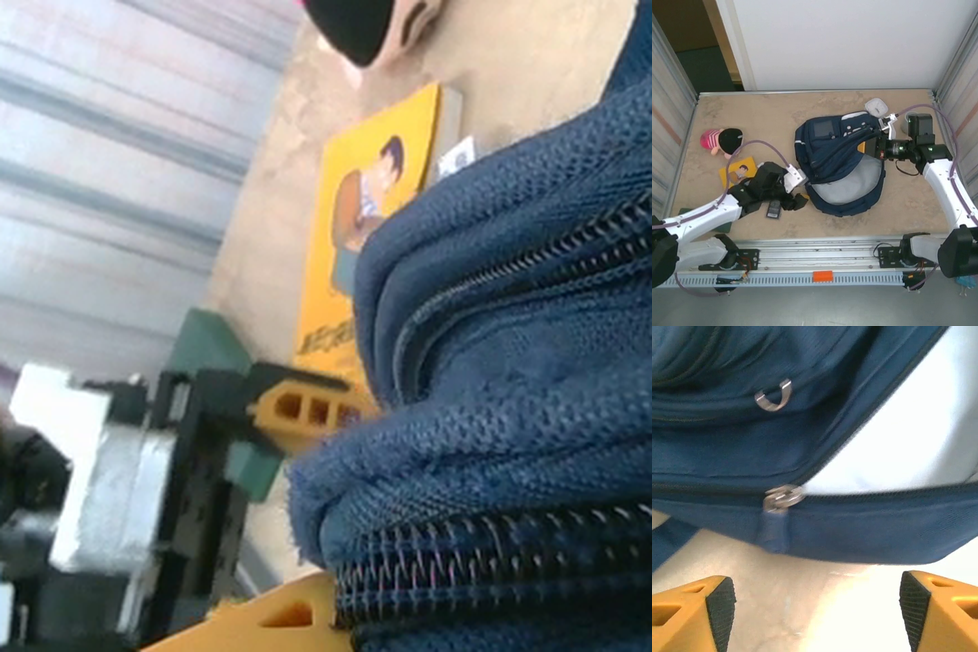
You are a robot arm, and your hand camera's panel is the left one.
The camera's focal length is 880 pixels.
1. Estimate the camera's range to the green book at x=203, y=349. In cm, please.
72.4 cm
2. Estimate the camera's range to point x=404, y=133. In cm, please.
54.3 cm
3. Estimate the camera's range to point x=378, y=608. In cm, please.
7.0 cm
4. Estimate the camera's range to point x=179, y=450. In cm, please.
28.8 cm
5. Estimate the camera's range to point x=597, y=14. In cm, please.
43.9 cm
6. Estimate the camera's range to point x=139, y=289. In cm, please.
83.9 cm
